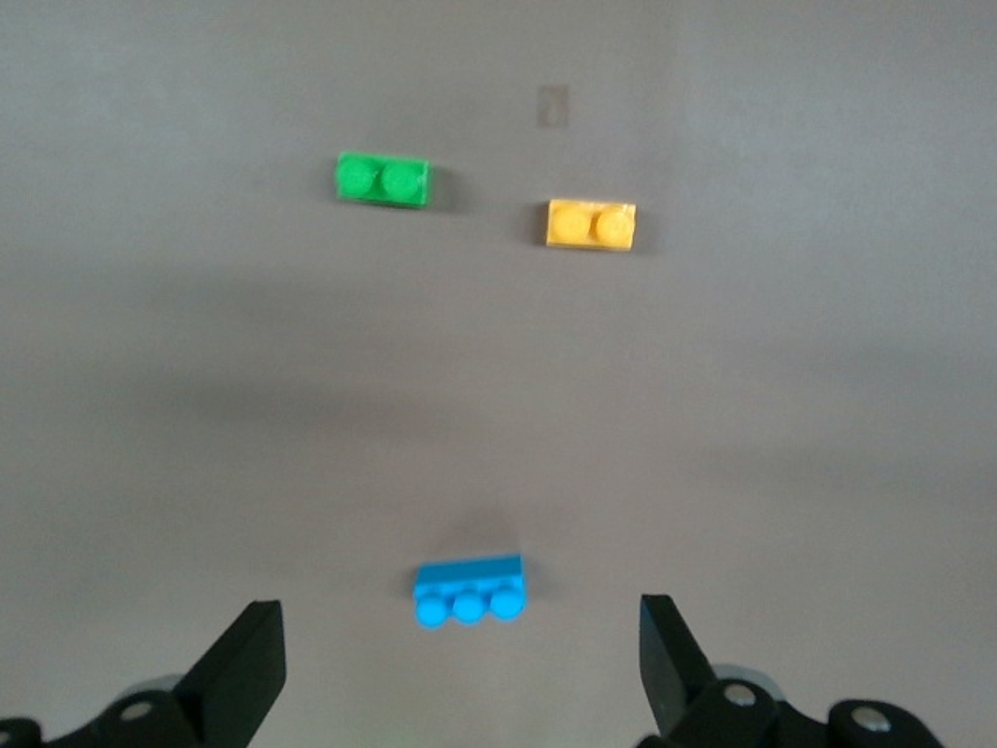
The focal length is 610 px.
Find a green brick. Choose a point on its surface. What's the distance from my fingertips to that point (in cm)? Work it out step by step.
Where the fingertips would meet: pixel (465, 609), depth ≈ 16.4 cm
Green brick: pixel (368, 178), depth ≈ 42.2 cm
Ahead = object depth - fingertip depth = 42.2 - 16.4 = 25.8 cm
Right of the fingertips ≈ -8.4 cm
Down from the fingertips ≈ -20.4 cm
Straight-line distance = √(ahead² + right² + down²) = √(25.8² + (-8.4)² + (-20.4)²) = 33.9 cm
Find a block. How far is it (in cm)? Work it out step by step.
Position in the image: (469, 588)
Edges: (413, 597), (525, 587)
Apparent size = √((525 - 413)² + (597 - 587)²) = 112 px
True size ≈ 9.5 cm
Depth = focal length × true size / apparent size = 610 × 9.5 / 112 = 51.7 cm
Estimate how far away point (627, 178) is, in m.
0.46
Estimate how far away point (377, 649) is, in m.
0.58
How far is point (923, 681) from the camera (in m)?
0.58
